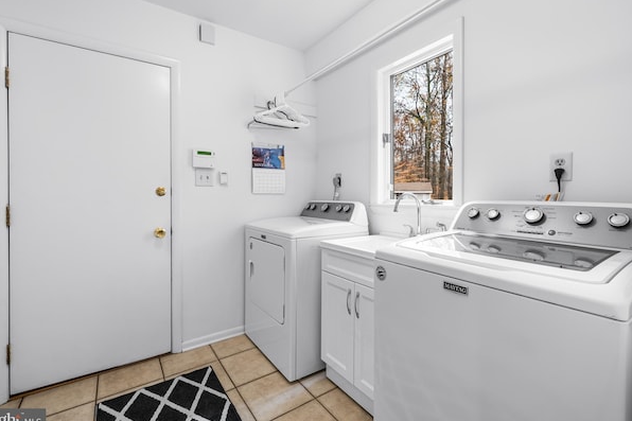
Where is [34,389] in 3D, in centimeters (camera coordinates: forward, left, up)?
(175, 168, -107)

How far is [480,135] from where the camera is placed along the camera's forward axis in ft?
5.23

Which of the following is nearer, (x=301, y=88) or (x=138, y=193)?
(x=138, y=193)

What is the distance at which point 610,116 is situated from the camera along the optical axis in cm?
120

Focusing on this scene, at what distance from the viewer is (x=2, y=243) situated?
1629 millimetres

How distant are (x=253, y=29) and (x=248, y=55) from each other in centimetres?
20

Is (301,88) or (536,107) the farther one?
(301,88)

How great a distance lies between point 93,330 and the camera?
1.91 m

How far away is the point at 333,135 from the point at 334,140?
0.17 ft

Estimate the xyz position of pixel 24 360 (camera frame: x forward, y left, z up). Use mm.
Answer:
(1722, 1710, -877)

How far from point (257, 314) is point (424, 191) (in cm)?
152

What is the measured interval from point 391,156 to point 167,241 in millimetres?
1792

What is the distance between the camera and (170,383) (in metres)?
1.85

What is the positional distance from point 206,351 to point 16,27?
7.73 ft

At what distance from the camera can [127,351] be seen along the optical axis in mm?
2027

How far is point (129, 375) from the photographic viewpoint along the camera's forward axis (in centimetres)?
192

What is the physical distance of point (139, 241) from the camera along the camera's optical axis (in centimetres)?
204

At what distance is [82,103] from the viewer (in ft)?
5.99

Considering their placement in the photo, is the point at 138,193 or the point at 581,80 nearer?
the point at 581,80

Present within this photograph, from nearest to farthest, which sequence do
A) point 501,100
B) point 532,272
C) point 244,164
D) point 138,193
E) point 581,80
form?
point 532,272 → point 581,80 → point 501,100 → point 138,193 → point 244,164

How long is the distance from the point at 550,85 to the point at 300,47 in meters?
2.07

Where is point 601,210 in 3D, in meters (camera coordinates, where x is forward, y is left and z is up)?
(1.08, -1.03, 0.00)

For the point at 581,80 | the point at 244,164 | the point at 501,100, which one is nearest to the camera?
the point at 581,80
